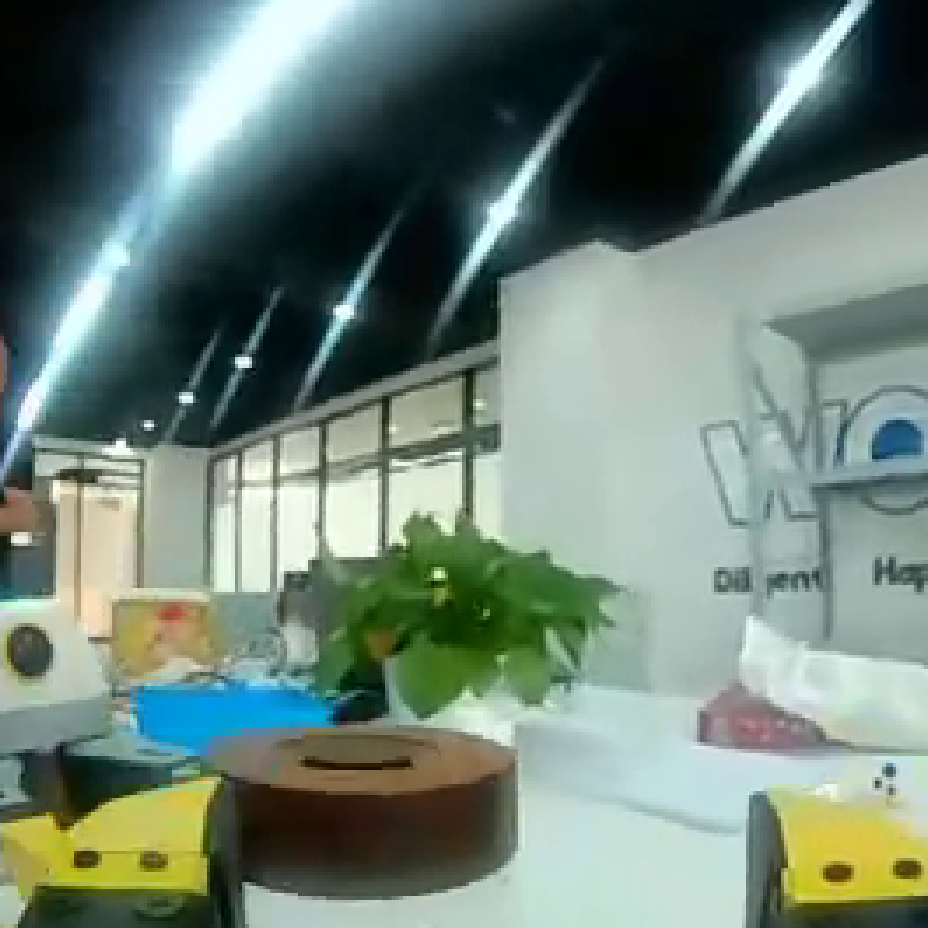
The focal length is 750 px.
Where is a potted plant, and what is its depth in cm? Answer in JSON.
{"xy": [453, 607], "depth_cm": 85.0}
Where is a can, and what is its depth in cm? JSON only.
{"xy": [365, 807], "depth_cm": 13.3}
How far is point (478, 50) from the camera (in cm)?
256.9
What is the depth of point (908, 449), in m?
2.543
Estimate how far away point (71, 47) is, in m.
2.220
